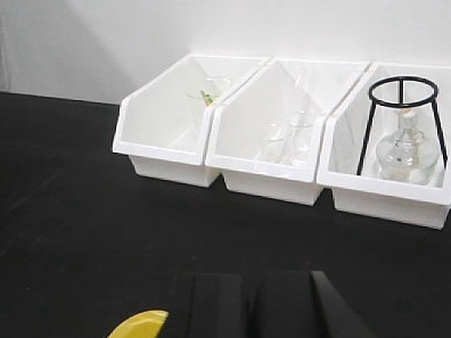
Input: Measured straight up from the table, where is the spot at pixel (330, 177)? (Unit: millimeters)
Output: 59
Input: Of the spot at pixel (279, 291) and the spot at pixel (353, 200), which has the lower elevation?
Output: spot at pixel (353, 200)
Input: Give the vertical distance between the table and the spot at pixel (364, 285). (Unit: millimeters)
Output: 0
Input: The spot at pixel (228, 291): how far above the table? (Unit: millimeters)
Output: 351
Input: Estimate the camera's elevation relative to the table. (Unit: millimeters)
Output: 423
